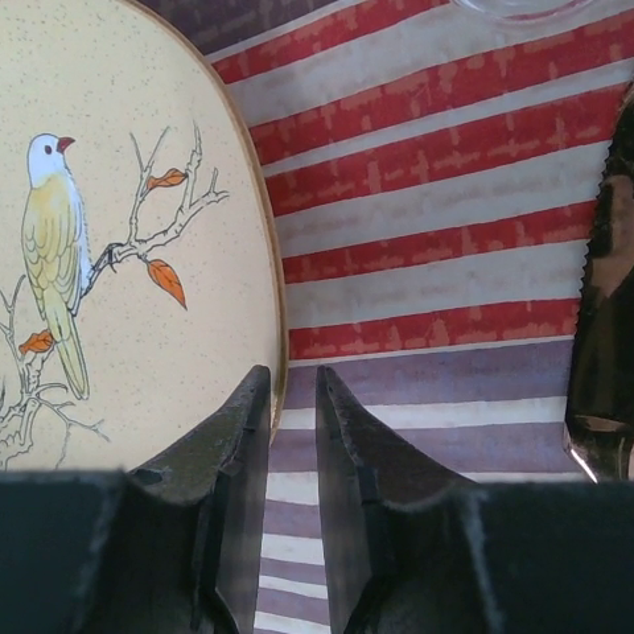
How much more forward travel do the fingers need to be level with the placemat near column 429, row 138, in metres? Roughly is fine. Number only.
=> 0.05
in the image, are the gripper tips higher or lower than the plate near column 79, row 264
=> lower
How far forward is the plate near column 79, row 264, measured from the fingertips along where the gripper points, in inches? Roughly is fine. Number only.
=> 2
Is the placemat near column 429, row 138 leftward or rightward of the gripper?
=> right
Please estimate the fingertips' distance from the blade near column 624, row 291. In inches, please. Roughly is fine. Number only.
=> 4
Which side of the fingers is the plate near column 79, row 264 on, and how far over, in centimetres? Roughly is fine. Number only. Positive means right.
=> -8
